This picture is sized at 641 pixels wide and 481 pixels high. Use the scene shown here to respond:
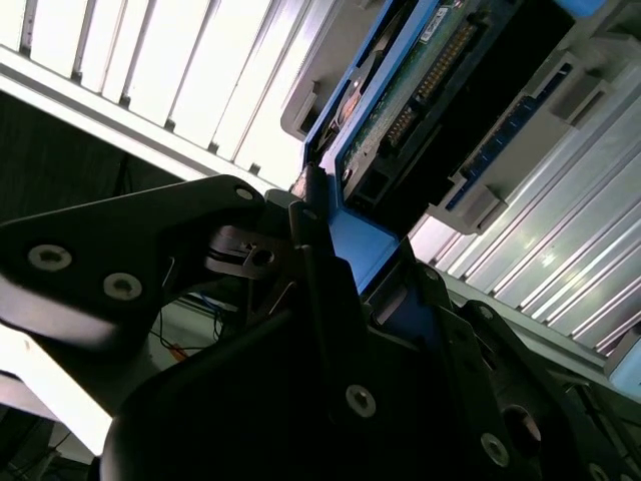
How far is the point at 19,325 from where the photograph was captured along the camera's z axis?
2.64 inches

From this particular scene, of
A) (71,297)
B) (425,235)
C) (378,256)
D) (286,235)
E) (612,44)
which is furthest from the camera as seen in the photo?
(425,235)

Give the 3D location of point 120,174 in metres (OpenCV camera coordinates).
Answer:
(-0.619, -0.197, 1.229)

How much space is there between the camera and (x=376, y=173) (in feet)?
0.43

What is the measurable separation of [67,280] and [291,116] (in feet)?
0.87

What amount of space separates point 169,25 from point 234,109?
0.08 metres

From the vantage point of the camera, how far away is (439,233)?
1.261ft

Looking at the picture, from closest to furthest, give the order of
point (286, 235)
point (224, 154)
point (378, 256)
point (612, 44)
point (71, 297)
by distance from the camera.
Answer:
point (71, 297) < point (286, 235) < point (378, 256) < point (612, 44) < point (224, 154)

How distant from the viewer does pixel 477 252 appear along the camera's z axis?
393 millimetres

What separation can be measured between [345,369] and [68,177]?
1.45m

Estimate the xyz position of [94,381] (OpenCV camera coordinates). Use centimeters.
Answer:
(-3.8, 2.4, 6.6)

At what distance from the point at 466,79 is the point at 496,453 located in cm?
9.6

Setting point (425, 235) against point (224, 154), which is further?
point (425, 235)

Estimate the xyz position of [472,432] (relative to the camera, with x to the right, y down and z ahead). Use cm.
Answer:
(2.7, 3.4, 6.9)

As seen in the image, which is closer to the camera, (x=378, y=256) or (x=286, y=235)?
(x=286, y=235)

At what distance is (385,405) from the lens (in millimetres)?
67

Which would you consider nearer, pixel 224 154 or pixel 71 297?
pixel 71 297

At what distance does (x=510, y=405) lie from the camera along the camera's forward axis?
0.10 meters

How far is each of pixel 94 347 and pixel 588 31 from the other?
0.36 m

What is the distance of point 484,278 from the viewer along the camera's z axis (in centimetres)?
41.0

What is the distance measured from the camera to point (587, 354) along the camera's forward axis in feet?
1.50

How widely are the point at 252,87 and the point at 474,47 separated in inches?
9.42

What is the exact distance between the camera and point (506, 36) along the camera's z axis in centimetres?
10.7
